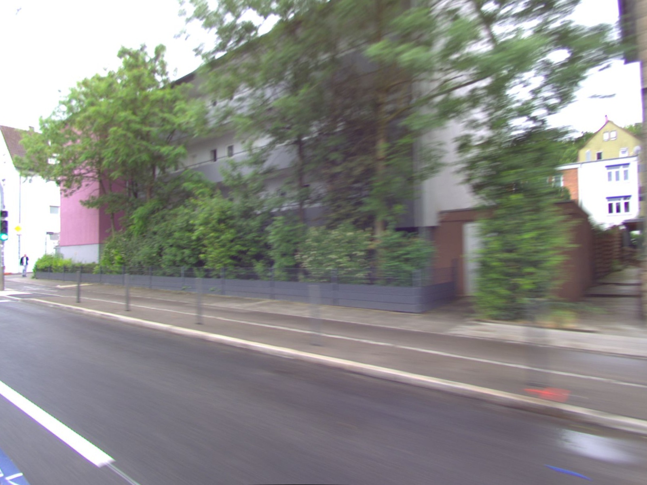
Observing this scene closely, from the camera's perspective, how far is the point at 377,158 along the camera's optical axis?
11147 millimetres

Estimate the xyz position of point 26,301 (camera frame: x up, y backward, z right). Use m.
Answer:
(-1.91, -12.87, -9.85)

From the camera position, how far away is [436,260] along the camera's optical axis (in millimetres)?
10842

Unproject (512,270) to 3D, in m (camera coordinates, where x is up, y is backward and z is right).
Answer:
(-0.57, -8.65, 3.94)

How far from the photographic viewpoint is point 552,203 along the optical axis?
822cm

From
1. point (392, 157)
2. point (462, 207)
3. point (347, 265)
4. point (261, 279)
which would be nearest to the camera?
point (347, 265)

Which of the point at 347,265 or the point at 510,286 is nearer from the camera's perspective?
the point at 510,286

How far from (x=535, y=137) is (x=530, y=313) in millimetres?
3585

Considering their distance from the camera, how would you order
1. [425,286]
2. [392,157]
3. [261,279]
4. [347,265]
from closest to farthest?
[425,286] < [347,265] < [392,157] < [261,279]

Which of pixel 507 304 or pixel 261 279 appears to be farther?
pixel 261 279

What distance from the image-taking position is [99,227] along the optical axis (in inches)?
900

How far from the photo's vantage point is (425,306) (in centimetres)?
1002

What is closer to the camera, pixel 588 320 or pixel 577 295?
pixel 588 320

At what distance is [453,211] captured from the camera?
1252 cm

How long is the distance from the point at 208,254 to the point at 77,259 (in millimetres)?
14434

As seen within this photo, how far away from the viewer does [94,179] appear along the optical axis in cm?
2099

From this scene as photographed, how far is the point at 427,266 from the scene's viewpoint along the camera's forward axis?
1038cm

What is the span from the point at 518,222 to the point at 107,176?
59.6ft

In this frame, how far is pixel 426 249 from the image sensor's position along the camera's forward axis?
10233mm

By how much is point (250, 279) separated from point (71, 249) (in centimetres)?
1617

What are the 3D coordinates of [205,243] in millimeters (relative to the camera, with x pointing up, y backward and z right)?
(-37, -14924, -4444)

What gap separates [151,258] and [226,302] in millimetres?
6270

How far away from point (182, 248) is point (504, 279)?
12.7 meters
